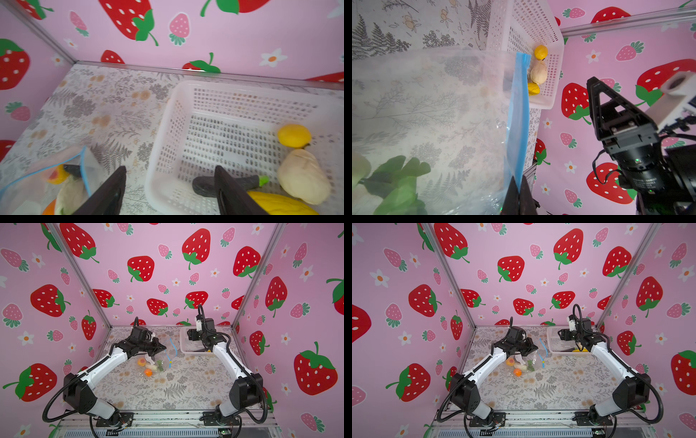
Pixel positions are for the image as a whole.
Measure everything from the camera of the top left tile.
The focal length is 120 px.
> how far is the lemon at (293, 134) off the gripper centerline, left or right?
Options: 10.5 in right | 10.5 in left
10.5 in right
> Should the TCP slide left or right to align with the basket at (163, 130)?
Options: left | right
left
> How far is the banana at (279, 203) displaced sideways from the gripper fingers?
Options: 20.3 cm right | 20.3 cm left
20.3 cm right
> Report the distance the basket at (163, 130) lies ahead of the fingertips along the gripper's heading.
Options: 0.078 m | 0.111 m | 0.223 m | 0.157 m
0.157 m
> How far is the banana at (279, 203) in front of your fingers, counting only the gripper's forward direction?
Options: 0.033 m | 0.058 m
0.058 m
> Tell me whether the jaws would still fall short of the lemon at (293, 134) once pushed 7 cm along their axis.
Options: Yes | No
Yes
